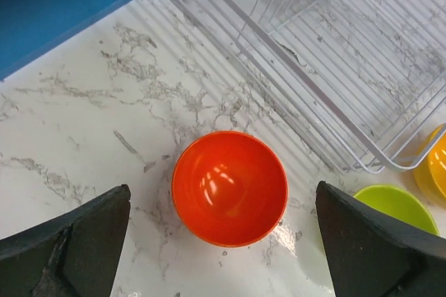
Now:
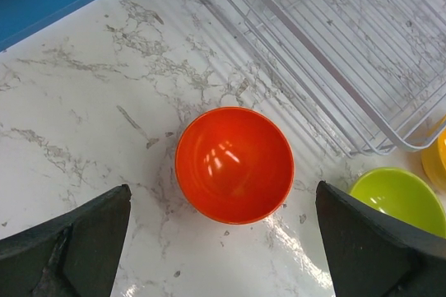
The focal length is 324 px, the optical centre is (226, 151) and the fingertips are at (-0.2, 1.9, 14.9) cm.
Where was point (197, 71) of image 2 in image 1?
[191, 93]
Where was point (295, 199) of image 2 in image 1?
[291, 216]
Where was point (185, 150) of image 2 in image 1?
[181, 174]
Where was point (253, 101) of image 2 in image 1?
[247, 121]
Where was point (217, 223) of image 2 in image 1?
[214, 246]
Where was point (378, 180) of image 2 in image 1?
[371, 196]
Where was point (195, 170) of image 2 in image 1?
[192, 193]
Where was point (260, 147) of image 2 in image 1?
[254, 169]
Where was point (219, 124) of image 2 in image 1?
[213, 148]
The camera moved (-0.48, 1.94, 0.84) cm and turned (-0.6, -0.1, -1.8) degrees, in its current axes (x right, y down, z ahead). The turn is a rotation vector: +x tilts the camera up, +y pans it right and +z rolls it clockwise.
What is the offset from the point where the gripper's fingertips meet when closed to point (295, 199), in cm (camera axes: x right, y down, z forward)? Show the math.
Match in image 1: (291, 216)
Lens distortion: small
With the camera's turn undone = (291, 216) rotated by (0.6, 0.1, 1.8) degrees = (289, 215)
Parallax in y = 215 − 199 = 16 px
Pixels from centre = 215 − 151 = 64 px
Depth = (focal length × move down − pixels from centre × move ahead) / parallax = (324 × 1.94 − 64 × 0.84) / 16 = (628.56 − 53.76) / 16 = 574.8 / 16 = 35.9 cm
Right of the camera ≈ 7.8 cm
Down from the camera ≈ 5.3 cm
Offset = (right, down, depth) − fingertips = (7.8, 5.3, 35.9) − (-0.2, 1.9, 14.9) = (8.0, 3.4, 21.0) cm
Between the fingers? no
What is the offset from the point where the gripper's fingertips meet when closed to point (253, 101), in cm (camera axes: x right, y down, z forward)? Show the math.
Match in image 1: (247, 121)
Lens distortion: small
With the camera's turn undone = (247, 121) rotated by (0.6, 0.1, 1.8) degrees = (249, 118)
Parallax in y = 118 − 101 = 17 px
Pixels from centre = 118 − 151 = -33 px
Depth = (focal length × move down − pixels from centre × move ahead) / parallax = (324 × 1.94 − (-33) × 0.84) / 17 = (628.56 − (-27.72)) / 17 = 656.28 / 17 = 38.6 cm
Right of the camera = (x − centre x) × depth / focal length = (253 − 226) × 38.6 / 324 = 3.2 cm
Down from the camera = (y − centre y) × depth / focal length = (101 − 151) × 38.6 / 324 = -6.0 cm
Offset = (right, down, depth) − fingertips = (3.2, -6.0, 38.6) − (-0.2, 1.9, 14.9) = (3.4, -7.9, 23.7) cm
Between the fingers? no
